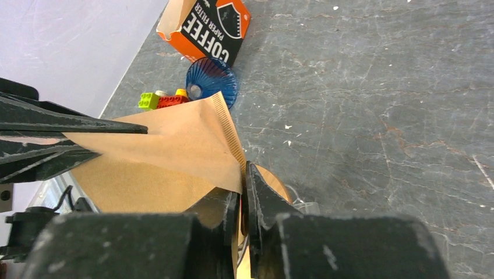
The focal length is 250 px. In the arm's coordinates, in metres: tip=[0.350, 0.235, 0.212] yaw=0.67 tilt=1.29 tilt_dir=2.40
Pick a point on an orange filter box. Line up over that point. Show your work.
Orange filter box: pixel (203, 25)
Going straight down, the gripper lands at: (323, 203)
Offset right in the image ≈ -0.130 m
Offset up in the image ≈ 0.264 m
Image right, in the arm's axes = (cos(yaw), sin(yaw)) = (cos(0.67), sin(0.67)) = (0.784, 0.621)
Image up, in the arm's axes = (-sin(yaw), cos(yaw)) = (-0.621, 0.784)
Move = offset right * image right + offset up * image up = -0.130 * (0.784, 0.621) + 0.264 * (-0.621, 0.784) = (-0.266, 0.126) m
Goal = tip + move = (0.350, 0.235) + (-0.266, 0.126) = (0.084, 0.361) m
Distance to move = sqrt((-0.266)^2 + 0.126^2) = 0.294 m
Lined up already (within 0.02 m)? 0.294 >= 0.02, so no
